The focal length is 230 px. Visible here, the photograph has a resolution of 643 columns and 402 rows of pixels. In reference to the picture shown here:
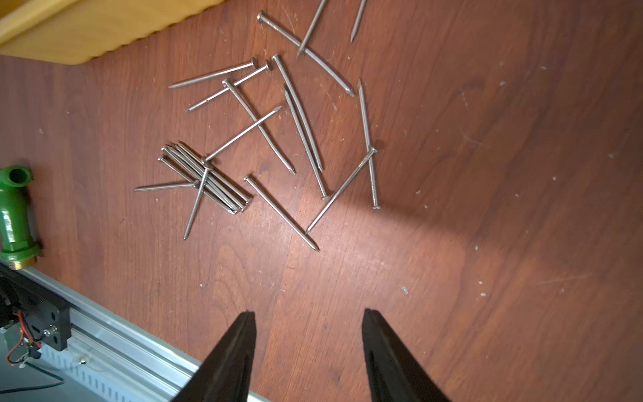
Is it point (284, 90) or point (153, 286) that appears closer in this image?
point (284, 90)

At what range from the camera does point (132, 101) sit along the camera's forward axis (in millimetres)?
179

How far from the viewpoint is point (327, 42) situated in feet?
0.438

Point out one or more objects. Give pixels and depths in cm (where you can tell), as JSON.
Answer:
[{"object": "green pipe fitting", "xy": [14, 209]}, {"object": "nails", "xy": [212, 181], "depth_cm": 17.2}, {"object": "reddish-brown wood-grain desktop", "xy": [487, 209], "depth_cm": 13.2}]

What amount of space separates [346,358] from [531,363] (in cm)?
12.2

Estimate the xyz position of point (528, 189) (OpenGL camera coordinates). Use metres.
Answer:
(0.121, 0.004, -0.125)

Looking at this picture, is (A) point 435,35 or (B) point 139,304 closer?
(A) point 435,35

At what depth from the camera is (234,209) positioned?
17.2 centimetres

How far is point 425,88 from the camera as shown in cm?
12.6

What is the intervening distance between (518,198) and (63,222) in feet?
1.289

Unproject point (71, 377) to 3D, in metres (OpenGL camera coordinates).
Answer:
(-0.315, -0.223, -0.297)

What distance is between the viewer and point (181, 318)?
222 mm

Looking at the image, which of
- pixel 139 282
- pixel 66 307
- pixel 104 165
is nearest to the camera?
pixel 104 165

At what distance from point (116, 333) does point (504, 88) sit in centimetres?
40.1

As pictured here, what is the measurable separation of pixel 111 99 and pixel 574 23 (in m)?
0.297

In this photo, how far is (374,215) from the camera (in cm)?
15.0

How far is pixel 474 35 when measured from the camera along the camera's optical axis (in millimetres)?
116

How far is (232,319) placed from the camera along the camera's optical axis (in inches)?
8.03
